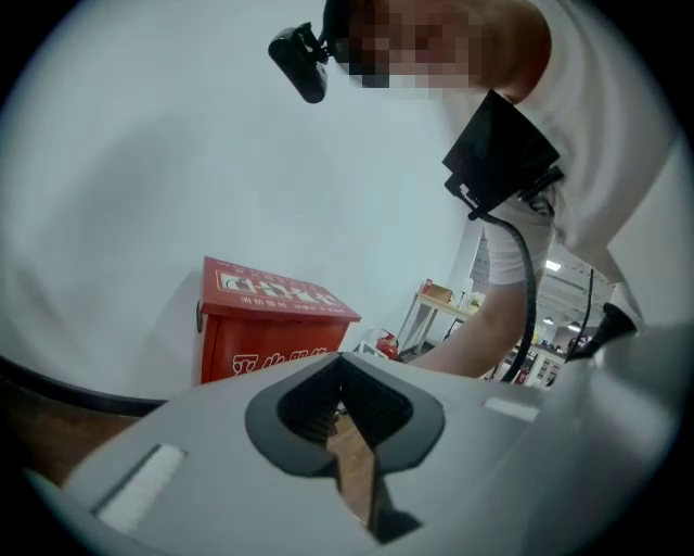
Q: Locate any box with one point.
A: column 260, row 325
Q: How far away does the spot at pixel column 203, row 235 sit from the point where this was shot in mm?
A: 273 millimetres
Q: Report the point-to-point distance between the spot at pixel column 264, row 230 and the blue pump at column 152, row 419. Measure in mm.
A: not in frame
